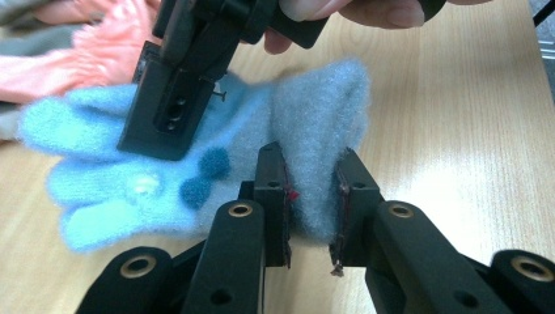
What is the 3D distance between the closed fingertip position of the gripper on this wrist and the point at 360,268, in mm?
68

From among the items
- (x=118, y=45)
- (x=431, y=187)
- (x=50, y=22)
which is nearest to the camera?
(x=431, y=187)

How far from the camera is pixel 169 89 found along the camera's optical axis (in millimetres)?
98

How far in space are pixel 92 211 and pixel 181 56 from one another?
0.074 m

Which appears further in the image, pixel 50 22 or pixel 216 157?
pixel 50 22

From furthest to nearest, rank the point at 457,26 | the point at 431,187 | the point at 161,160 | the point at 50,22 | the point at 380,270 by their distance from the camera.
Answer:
1. the point at 50,22
2. the point at 457,26
3. the point at 431,187
4. the point at 161,160
5. the point at 380,270

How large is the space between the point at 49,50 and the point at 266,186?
24.6 centimetres

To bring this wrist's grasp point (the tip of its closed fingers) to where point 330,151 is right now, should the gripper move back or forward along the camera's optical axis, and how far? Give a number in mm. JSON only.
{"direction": "back", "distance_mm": 24}

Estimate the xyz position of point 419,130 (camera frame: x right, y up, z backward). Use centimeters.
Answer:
(9.1, 1.7, -18.1)

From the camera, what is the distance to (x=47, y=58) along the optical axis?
0.201 metres

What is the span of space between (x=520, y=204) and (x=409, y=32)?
14.7 cm

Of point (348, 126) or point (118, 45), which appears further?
point (118, 45)

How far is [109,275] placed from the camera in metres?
0.053

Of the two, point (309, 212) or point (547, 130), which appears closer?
point (309, 212)

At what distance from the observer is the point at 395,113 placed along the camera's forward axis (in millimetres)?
189

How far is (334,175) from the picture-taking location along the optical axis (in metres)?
0.087

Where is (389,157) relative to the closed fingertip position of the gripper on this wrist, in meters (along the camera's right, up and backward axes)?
(0.059, 0.007, -0.061)

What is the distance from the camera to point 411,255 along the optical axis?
5.5 centimetres

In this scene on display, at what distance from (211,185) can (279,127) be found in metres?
0.033

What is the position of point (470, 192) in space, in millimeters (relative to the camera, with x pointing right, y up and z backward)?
(108, -20, -157)

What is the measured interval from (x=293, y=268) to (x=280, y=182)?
0.299 ft

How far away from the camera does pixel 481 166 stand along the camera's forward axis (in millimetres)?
164

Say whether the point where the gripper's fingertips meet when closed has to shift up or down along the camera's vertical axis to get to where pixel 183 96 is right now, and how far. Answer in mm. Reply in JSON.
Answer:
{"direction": "up", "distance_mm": 28}

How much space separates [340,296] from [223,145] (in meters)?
0.096

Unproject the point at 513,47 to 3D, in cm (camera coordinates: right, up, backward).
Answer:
(17.0, 7.9, -20.3)

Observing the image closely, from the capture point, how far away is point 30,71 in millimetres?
191

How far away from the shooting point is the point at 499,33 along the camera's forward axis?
21.2cm
